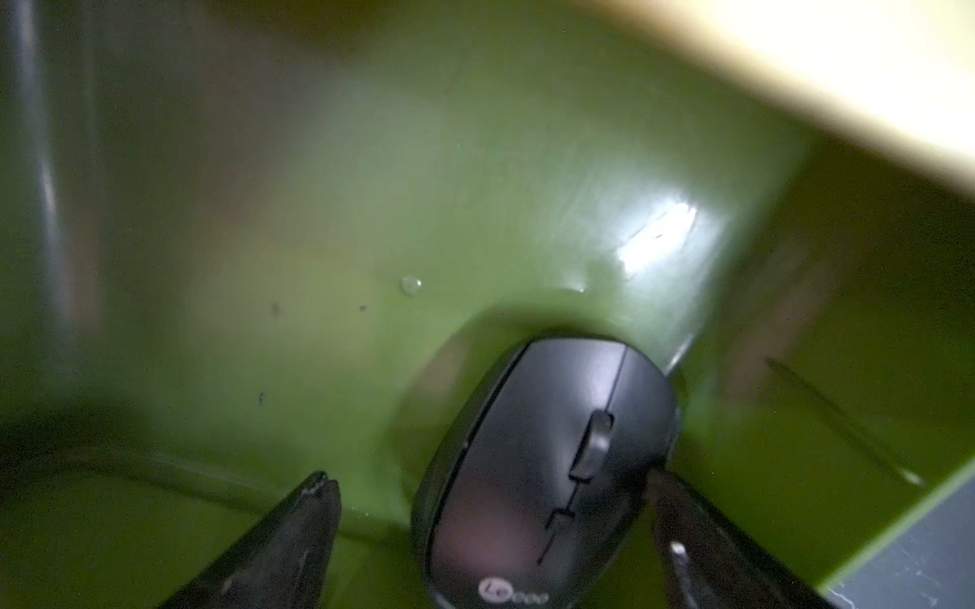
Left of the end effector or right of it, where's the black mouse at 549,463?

right

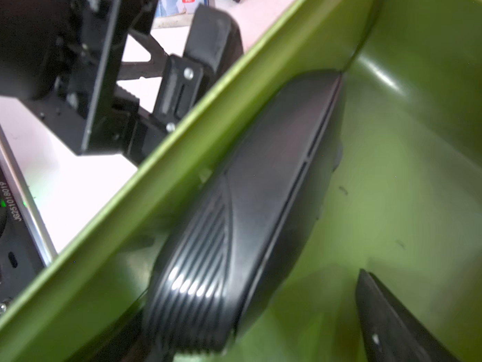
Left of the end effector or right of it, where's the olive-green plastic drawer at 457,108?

right

